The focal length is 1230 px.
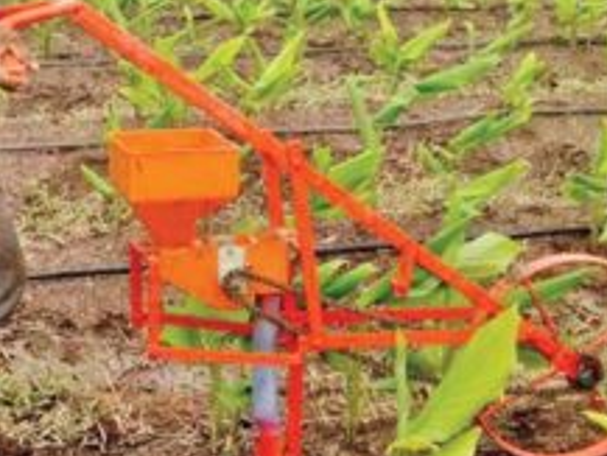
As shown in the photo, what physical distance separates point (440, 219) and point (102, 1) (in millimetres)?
2254

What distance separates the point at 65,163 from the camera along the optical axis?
15.9 ft

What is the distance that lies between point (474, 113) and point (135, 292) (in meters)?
3.49

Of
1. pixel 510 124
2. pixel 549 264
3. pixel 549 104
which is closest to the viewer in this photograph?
pixel 549 264

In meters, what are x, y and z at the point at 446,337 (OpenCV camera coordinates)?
(0.28, 0.22, 2.55)

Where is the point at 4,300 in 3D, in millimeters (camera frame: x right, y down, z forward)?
(-603, 148, 2437)

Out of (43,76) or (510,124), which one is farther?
(43,76)

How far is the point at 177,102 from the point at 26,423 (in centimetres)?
174

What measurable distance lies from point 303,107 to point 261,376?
3.48 m

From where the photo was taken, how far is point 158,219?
2273mm

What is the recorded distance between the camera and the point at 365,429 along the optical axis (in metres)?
2.99

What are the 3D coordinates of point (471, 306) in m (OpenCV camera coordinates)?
(0.34, 0.16, 2.56)

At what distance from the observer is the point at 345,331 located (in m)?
2.69

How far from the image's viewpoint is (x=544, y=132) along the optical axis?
555 centimetres

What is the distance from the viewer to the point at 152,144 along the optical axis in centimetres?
237

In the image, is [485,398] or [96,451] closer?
[485,398]

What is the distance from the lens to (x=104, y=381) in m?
3.24

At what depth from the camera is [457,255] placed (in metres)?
2.74

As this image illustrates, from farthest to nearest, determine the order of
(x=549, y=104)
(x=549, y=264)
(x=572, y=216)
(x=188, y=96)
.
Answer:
(x=549, y=104)
(x=572, y=216)
(x=549, y=264)
(x=188, y=96)

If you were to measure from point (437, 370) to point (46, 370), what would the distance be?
110cm

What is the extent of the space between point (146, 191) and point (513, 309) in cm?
70

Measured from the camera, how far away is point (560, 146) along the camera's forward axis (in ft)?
17.5

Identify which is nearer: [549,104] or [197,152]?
[197,152]
